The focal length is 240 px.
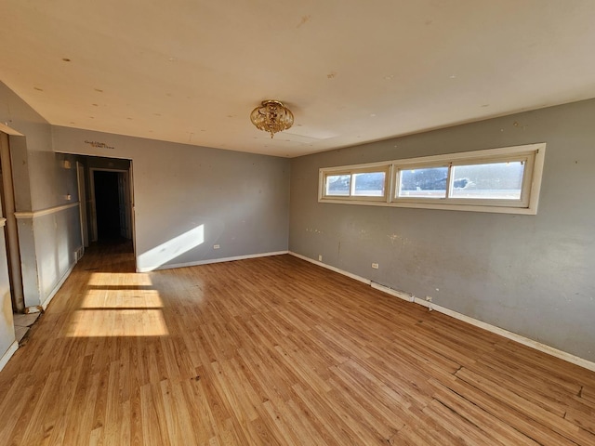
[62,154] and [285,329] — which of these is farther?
[62,154]

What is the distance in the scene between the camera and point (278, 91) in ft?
6.95

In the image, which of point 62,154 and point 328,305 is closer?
point 328,305

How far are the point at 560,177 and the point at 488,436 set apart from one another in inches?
91.9

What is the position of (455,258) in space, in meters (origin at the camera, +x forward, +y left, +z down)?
(2.98, -2.00, 0.45)

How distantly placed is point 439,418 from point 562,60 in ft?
8.23

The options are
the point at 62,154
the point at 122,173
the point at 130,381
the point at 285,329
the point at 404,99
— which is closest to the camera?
the point at 130,381

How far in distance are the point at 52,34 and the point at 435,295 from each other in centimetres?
432

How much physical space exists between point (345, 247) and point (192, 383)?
129 inches

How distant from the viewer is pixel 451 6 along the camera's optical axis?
1130 millimetres

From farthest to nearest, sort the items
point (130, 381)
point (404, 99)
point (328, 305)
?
1. point (328, 305)
2. point (404, 99)
3. point (130, 381)

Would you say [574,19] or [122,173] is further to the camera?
[122,173]

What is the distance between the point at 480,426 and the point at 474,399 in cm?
25

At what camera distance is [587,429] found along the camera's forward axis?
1.56 meters

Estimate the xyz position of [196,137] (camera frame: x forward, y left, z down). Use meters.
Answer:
(4.02, 1.72, -1.45)

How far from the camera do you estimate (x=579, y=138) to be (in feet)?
7.02

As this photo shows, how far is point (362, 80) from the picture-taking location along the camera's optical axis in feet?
6.13

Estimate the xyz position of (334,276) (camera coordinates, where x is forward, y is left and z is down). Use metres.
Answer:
(4.45, -0.69, 1.01)

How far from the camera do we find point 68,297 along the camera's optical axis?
125 inches

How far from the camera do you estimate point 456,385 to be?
6.23 feet

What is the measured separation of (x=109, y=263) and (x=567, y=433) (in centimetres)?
635

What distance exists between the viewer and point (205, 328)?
258cm

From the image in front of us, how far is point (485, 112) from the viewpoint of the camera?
249 cm
